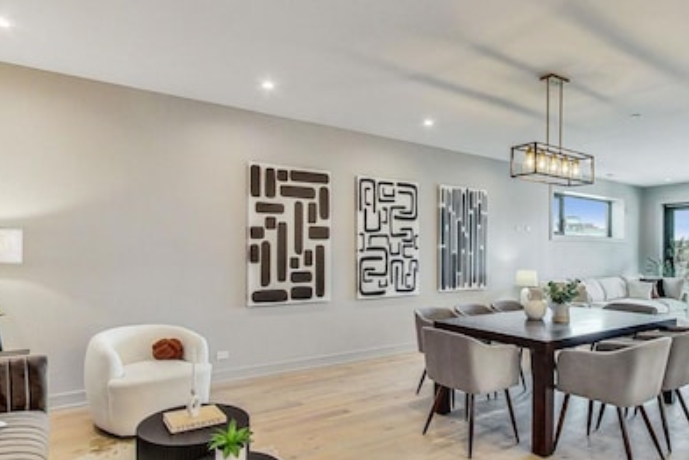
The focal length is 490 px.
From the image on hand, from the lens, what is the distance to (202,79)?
4.32 m

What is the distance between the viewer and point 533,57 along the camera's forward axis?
3850mm

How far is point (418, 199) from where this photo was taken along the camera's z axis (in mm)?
6520

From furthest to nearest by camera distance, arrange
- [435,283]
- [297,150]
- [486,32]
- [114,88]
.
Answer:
1. [435,283]
2. [297,150]
3. [114,88]
4. [486,32]

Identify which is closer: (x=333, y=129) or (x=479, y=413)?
(x=479, y=413)

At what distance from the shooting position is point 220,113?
4.97 metres

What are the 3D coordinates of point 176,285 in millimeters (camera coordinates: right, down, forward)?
(-1605, 542, 4597)

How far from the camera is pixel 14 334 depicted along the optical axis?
3832mm

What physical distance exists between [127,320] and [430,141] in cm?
428

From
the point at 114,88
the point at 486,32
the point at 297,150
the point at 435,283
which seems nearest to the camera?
the point at 486,32

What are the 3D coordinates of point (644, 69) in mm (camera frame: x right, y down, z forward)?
(2411, -1268, 4111)

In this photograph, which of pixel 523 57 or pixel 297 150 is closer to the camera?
pixel 523 57

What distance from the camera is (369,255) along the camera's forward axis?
595cm

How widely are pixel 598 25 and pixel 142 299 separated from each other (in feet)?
13.6

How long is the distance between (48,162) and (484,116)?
167 inches

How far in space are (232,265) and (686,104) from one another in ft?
15.7

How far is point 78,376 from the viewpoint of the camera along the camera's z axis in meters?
4.04

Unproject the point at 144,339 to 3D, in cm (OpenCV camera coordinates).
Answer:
(-165, 91, 393)

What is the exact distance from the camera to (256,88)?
14.9ft

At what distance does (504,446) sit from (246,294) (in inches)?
112

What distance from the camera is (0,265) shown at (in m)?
3.83

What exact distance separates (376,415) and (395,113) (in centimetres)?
310

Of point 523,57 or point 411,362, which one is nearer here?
point 523,57
